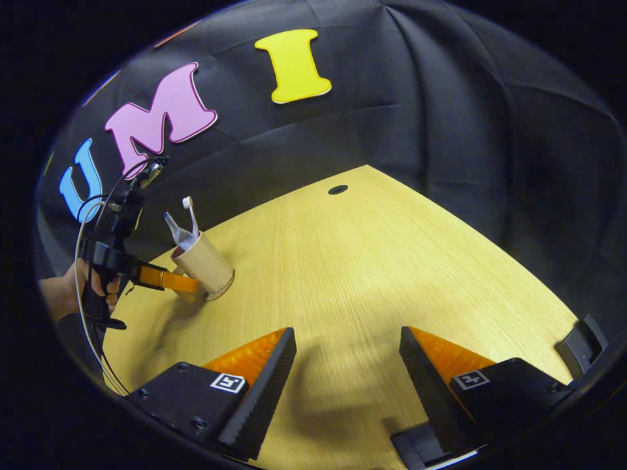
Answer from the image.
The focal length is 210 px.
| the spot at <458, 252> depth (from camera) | 22.1 cm |
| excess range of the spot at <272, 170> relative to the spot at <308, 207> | 9.4 cm |
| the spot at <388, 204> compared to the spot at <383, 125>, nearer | the spot at <388, 204> |
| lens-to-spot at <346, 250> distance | 30.6 cm |
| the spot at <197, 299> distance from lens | 33.0 cm |
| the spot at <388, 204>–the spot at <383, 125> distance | 34.2 cm |
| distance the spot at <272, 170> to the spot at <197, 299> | 43.8 cm |
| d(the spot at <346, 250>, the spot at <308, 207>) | 21.9 cm |
